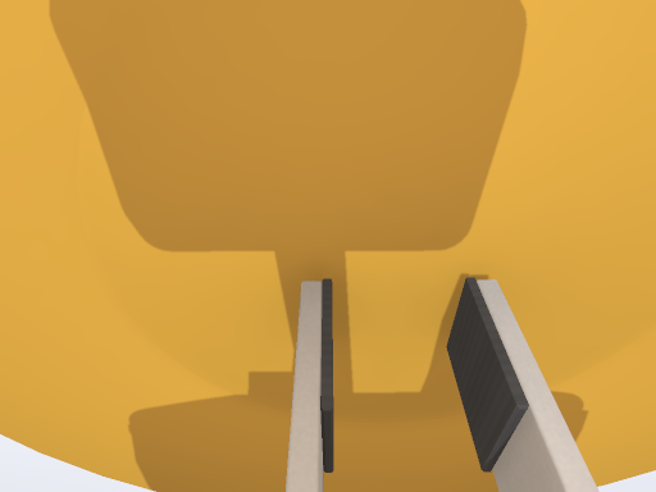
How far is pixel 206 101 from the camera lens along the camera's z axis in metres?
0.061

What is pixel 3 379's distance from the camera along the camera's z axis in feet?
0.304

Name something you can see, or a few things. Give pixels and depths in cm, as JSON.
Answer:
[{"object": "plate", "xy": [319, 176], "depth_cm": 7.0}]

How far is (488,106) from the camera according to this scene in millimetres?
62

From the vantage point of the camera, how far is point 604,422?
11.5 centimetres

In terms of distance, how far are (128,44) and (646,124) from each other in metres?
0.082

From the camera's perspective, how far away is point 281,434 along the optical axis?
0.124m

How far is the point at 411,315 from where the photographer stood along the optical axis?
9.3cm

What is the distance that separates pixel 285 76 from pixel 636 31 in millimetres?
51

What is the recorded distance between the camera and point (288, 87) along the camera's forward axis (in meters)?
0.060

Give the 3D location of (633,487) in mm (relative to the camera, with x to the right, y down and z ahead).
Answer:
(134, 106, 173)

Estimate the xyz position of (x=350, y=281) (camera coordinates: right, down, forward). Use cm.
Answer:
(0.5, 0.8, 8.6)

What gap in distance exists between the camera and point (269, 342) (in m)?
0.099
